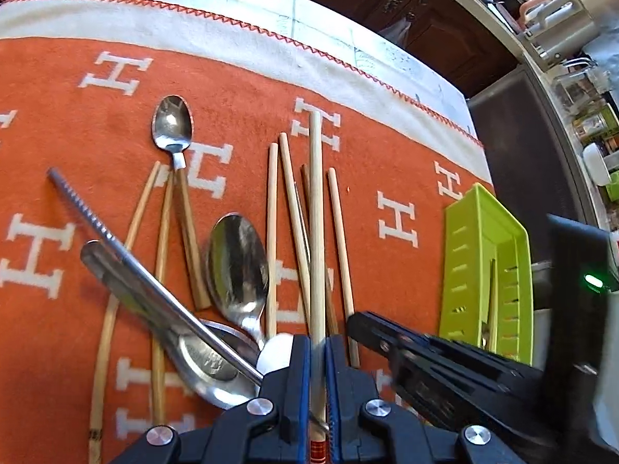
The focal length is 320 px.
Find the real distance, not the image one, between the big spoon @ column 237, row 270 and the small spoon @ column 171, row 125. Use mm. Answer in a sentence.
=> In the real scene, the big spoon @ column 237, row 270 and the small spoon @ column 171, row 125 are separated by 109mm, point to point.
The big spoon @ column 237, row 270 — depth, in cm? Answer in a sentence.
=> The estimated depth of the big spoon @ column 237, row 270 from the camera is 17.3cm.
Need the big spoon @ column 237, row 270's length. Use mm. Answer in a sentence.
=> Measured end to end, the big spoon @ column 237, row 270 is approximately 63mm.
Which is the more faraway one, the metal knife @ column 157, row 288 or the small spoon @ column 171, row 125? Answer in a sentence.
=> Between the small spoon @ column 171, row 125 and the metal knife @ column 157, row 288, the one that lies farther from the camera is the small spoon.
